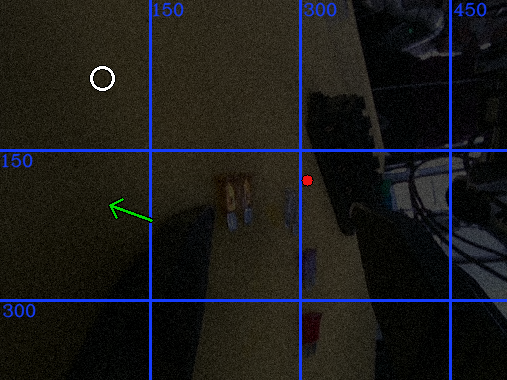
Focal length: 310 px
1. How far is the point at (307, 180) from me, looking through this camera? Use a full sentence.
The point at (307, 180) appears at a camera distance of 18.1 cm.
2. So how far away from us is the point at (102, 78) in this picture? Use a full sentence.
From the lens, the point at (102, 78) is about 6.9 cm away.
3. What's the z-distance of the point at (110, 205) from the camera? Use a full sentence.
The range from the camera to the point at (110, 205) is 7.0 cm.
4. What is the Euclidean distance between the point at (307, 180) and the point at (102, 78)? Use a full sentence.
Between the point at (307, 180) and the point at (102, 78), the distance is 13.0 cm.
